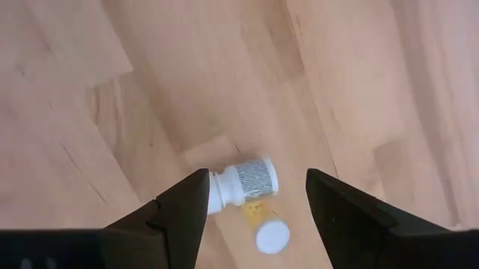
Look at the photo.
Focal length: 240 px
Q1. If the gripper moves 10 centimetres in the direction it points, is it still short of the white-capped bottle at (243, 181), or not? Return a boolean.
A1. False

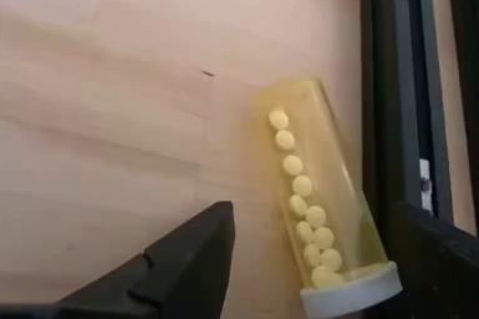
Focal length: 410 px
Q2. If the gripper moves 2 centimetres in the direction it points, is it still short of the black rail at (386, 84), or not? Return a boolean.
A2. True

